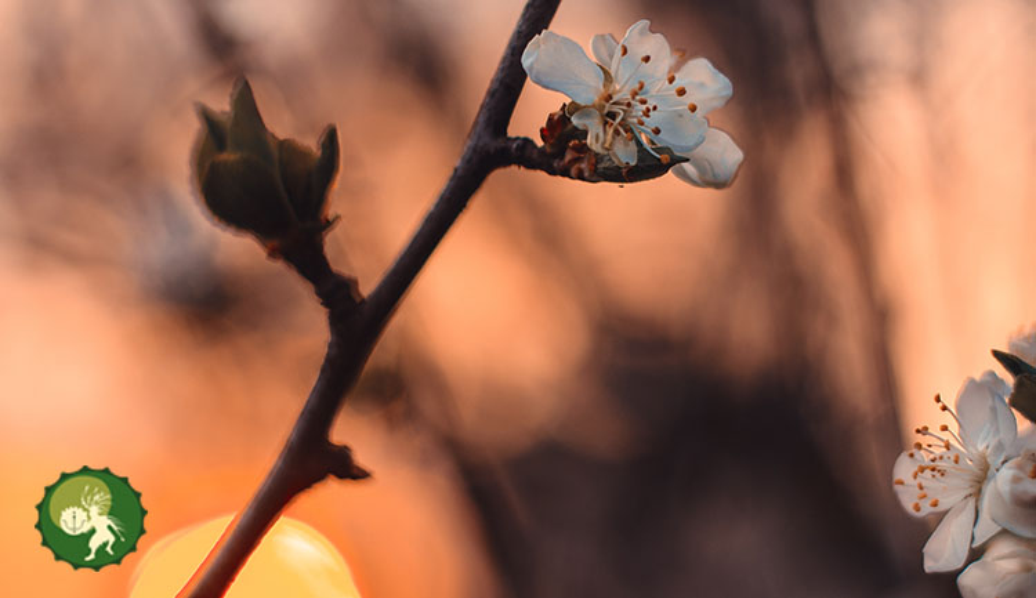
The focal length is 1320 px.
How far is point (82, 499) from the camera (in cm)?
16.2
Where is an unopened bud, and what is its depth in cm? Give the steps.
Position in the image: (261, 173)
Opposite edges: (198, 112), (326, 227)
Size in pixels = √((326 − 198)² + (227 − 112)²) = 172 px
Actual size ≈ 1.6 cm
Distance from the camera = focal length × actual size / size in pixels = 1320 × 1.6 / 172 = 12.3 cm
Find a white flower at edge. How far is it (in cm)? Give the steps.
Position in the image: (641, 98)
Opposite edges: (531, 40), (743, 156)
Size in pixels = √((743 − 531)² + (156 − 40)²) = 242 px
Actual size ≈ 2.6 cm
Distance from the camera = focal length × actual size / size in pixels = 1320 × 2.6 / 242 = 14.2 cm
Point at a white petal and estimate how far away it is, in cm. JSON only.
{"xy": [562, 66], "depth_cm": 13.3}
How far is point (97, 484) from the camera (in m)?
0.162
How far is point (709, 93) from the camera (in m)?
0.150
